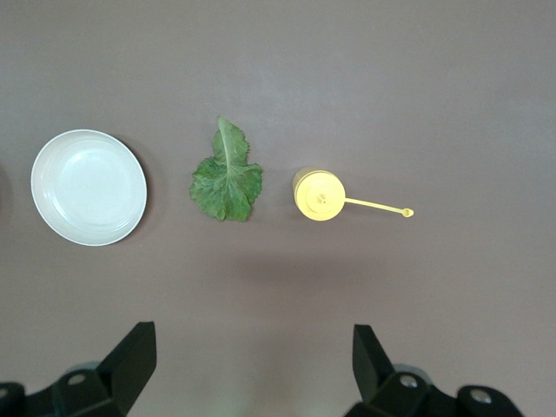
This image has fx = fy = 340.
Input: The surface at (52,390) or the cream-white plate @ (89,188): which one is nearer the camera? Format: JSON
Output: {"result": "surface at (52,390)"}
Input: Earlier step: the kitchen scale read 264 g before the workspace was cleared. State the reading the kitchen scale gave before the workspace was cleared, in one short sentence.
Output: The kitchen scale read 264 g.
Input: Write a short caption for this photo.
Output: Three items on a plain grey surface
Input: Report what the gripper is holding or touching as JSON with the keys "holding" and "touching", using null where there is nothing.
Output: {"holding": null, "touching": null}
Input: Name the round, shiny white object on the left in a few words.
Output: A white plate
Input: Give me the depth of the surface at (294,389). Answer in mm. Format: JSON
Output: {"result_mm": 650}
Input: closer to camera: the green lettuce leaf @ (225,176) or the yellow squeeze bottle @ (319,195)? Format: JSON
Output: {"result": "yellow squeeze bottle"}
